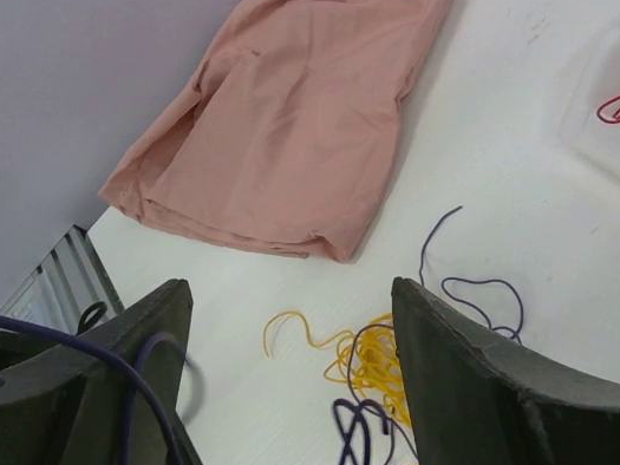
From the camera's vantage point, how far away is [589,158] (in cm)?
36.1

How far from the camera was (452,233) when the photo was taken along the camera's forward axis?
0.39 metres

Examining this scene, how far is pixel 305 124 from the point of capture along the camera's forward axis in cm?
52.0

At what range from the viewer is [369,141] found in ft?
1.49

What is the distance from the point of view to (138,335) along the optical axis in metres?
0.10

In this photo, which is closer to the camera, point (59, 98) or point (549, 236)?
point (549, 236)

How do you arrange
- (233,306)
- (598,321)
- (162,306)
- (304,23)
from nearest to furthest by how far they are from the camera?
1. (162,306)
2. (598,321)
3. (233,306)
4. (304,23)

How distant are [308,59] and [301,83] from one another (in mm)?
29

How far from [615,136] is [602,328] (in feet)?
0.39

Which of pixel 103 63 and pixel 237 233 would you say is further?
pixel 103 63

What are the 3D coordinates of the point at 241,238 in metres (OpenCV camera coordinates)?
(-0.067, 0.006, 0.492)

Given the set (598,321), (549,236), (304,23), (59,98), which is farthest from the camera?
(59,98)

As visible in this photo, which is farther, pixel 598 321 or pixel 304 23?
pixel 304 23

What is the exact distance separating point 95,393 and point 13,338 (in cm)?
35.9

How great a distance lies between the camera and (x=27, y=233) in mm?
659

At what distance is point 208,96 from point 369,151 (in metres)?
0.26

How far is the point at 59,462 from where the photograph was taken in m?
0.07

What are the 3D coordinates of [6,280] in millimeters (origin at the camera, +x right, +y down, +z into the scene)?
(-412, 65, 675)

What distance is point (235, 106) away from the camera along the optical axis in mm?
571

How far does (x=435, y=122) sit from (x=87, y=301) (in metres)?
0.43

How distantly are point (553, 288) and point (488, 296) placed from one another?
0.134 feet

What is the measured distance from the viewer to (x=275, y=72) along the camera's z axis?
0.56 m

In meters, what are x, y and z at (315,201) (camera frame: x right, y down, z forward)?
(0.005, -0.028, 0.462)
